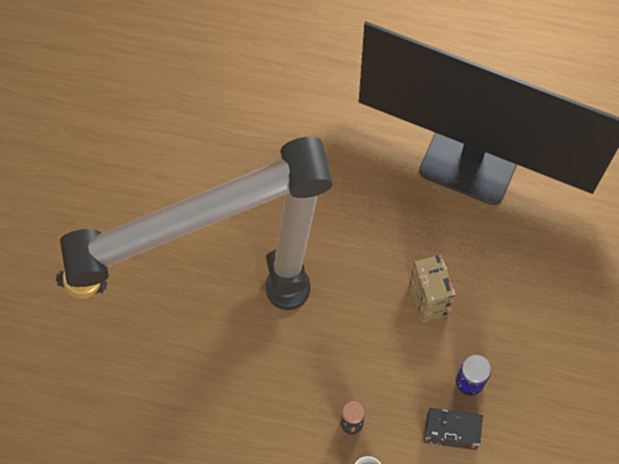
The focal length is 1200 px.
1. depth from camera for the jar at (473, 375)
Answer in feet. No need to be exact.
9 feet
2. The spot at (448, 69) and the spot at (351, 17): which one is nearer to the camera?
The spot at (448, 69)
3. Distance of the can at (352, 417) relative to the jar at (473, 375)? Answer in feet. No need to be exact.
1 foot
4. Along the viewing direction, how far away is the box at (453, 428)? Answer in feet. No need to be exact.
9 feet
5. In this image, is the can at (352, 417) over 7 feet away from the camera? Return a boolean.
True
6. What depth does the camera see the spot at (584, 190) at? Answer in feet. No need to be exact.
9 feet
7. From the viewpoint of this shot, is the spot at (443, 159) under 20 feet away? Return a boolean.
True
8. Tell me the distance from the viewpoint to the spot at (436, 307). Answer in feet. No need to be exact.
9 feet
